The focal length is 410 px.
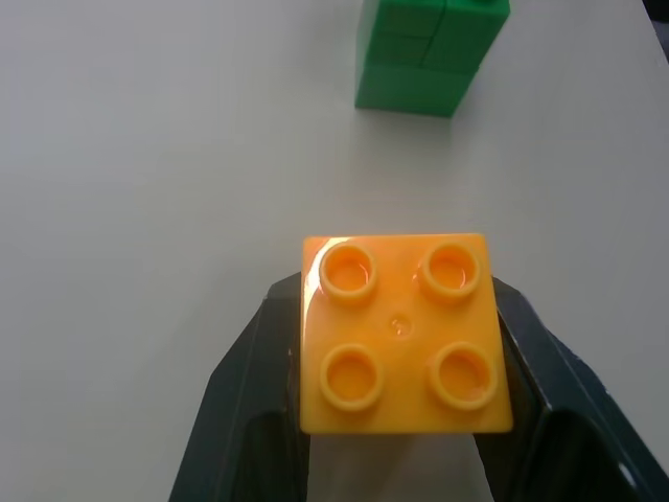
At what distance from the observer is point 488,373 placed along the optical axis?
0.211 ft

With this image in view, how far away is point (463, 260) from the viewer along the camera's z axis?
73mm

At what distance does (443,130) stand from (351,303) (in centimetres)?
7.6

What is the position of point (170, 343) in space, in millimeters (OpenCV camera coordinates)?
(-40, 22, 99)

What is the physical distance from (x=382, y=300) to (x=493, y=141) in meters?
0.077

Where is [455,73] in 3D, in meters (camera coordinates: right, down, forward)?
(0.033, -0.048, 0.111)

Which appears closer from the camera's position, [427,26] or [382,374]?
[382,374]

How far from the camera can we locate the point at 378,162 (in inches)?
4.76

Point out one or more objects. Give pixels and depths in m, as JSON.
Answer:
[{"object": "orange-yellow cube", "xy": [402, 332], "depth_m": 0.069}]

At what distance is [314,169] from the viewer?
12.0cm

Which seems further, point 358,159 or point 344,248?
point 358,159

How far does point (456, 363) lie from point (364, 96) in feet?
0.283

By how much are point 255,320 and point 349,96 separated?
8.3cm

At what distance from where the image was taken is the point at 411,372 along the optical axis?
0.067 m

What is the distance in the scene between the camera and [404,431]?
0.064 metres

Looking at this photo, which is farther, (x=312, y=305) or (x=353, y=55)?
(x=353, y=55)

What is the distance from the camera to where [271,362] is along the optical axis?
0.217ft

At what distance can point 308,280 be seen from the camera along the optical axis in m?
0.073
